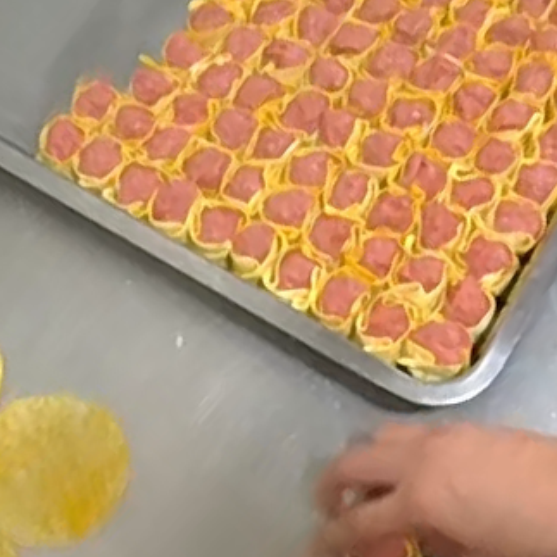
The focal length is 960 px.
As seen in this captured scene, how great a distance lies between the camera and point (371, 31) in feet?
1.97

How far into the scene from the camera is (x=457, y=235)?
0.54m

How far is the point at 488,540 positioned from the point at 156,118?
0.32m

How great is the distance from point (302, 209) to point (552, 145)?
151mm

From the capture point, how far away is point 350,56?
596mm

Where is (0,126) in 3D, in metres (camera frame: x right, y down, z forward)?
(-0.182, -0.100, 0.636)

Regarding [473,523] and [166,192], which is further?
[166,192]

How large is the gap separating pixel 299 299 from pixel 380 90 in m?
0.14

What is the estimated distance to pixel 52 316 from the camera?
584 mm

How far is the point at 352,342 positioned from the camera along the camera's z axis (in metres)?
0.52

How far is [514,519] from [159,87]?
1.110 feet

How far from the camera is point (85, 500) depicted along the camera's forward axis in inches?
21.13

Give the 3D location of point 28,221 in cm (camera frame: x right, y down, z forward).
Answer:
(-15.6, -3.6, 60.7)

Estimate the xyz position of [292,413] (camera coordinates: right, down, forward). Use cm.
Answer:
(0.8, 7.7, 55.3)

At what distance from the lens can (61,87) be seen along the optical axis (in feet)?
2.14

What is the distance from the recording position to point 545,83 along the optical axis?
57.3 cm

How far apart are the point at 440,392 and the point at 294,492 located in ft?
0.35

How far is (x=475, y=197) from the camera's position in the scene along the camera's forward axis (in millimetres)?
551

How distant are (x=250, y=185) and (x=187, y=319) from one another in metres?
0.09
